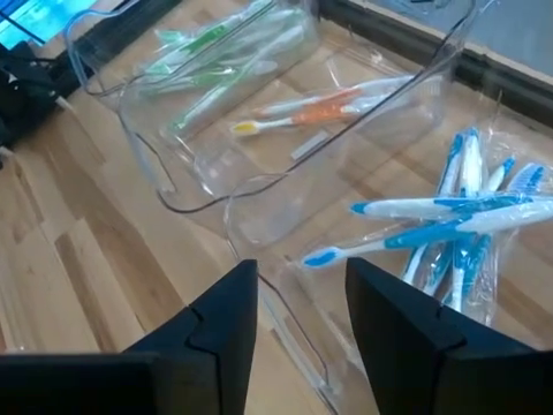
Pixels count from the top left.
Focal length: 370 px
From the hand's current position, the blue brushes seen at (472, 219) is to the right.
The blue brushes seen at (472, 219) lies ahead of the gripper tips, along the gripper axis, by 5.0 inches.
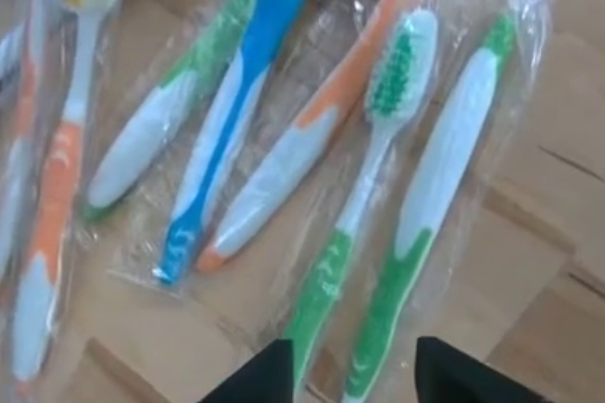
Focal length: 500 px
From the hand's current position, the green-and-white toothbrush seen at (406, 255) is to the right.
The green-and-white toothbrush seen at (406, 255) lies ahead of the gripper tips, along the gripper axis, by 1.7 inches.
